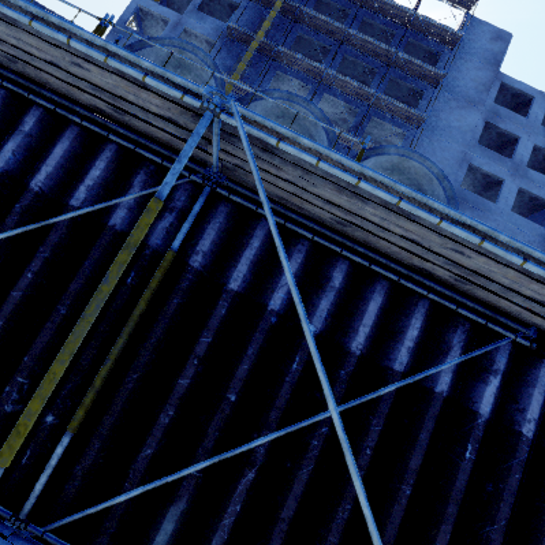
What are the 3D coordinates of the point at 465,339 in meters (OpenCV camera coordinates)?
(2.12, 0.73, 5.09)

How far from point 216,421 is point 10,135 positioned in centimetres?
400

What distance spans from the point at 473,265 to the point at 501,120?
36.2 meters

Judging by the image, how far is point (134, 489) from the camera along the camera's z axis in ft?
13.7

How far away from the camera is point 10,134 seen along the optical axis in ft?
15.9

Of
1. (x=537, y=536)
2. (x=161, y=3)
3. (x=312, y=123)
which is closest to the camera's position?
(x=537, y=536)

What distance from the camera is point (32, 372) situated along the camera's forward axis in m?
4.32

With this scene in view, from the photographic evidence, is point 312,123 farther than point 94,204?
Yes

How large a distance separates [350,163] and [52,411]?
3688 mm

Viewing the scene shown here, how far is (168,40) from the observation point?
5.92 m

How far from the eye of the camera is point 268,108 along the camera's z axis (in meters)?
6.22

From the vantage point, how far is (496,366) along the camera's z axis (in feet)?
16.6

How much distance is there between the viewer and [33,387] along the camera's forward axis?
14.3 feet

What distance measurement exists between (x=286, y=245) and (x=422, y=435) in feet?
8.12

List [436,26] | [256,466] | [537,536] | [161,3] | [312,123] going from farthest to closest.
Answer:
[161,3] → [436,26] → [312,123] → [537,536] → [256,466]

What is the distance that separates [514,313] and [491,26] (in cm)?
4079

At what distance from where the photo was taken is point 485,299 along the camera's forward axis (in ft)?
16.1

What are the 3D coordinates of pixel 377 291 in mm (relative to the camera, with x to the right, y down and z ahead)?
(1160, 203, 5035)

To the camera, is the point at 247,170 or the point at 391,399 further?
the point at 391,399

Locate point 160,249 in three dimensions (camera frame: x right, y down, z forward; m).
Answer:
(-1.27, -0.27, 4.80)

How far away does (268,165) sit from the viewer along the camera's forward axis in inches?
165

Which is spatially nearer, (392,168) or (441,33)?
(392,168)

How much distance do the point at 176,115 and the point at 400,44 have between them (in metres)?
34.3
